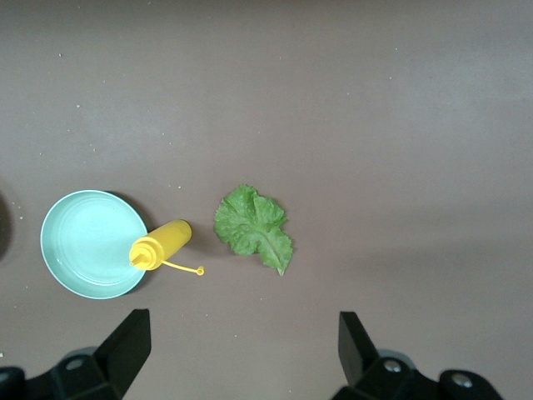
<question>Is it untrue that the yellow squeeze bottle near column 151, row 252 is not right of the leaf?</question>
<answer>no</answer>
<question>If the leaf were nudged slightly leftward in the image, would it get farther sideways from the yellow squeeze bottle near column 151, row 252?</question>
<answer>no</answer>
